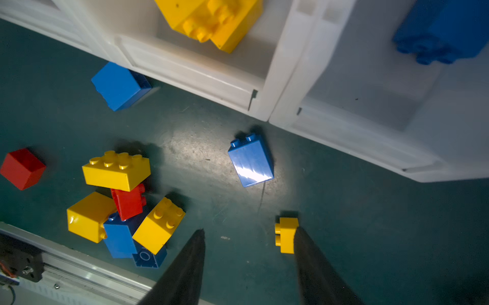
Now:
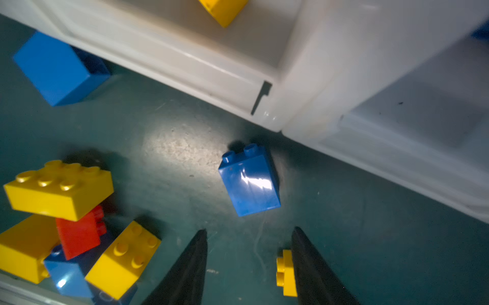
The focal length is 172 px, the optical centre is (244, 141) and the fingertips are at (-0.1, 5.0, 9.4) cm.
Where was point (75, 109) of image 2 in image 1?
[126, 112]
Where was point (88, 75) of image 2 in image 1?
[139, 89]
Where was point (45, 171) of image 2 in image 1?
[105, 157]
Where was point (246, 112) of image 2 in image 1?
[245, 109]
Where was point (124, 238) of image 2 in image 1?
[159, 207]
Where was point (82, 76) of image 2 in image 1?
[135, 90]
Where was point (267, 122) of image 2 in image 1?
[258, 115]
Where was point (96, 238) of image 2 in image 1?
[140, 207]
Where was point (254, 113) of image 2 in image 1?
[249, 109]
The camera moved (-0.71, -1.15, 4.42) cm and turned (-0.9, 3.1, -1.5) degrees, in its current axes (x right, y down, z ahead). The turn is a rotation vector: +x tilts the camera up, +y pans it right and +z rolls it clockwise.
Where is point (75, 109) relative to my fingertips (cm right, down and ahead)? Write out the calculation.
In image 1: (126, 112)
Lens distortion: small
With the camera's turn undone = (126, 112) rotated by (0.9, -3.1, 1.5) degrees = (112, 105)
Disparity in x = 112 - 75 = 37 px
Pixels from centre = 112 - 244 = -132 px
Depth = (focal length * move right - pixels from centre * move ahead) / disparity = (172 * (-0.71) - (-132) * 4.42) / 37 = (-122.12 - (-583.44)) / 37 = 461.32 / 37 = 12.5 cm
Right of the camera ≈ -12.4 cm
Down from the camera ≈ -2.2 cm
From the fingertips = (right, down, depth) - fingertips = (-12.4, -2.2, 12.5) - (-0.1, 5.0, 9.4) = (-12.3, -7.2, 3.1) cm
Between the fingers? no
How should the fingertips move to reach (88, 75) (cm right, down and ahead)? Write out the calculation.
In image 1: (139, 89)
Lens distortion: small
With the camera's turn undone = (139, 89) rotated by (0.9, -3.1, 1.5) degrees = (127, 81)
Disparity in x = 127 - 88 = 39 px
Pixels from centre = 127 - 244 = -117 px
Depth = (focal length * move right - pixels from centre * move ahead) / disparity = (172 * (-0.71) - (-117) * 4.42) / 39 = (-122.12 - (-517.14)) / 39 = 395.02 / 39 = 10.1 cm
Right of the camera ≈ -9.2 cm
Down from the camera ≈ -3.7 cm
From the fingertips = (right, down, depth) - fingertips = (-9.2, -3.7, 10.1) - (-0.1, 5.0, 9.4) = (-9.1, -8.7, 0.7) cm
Between the fingers? no
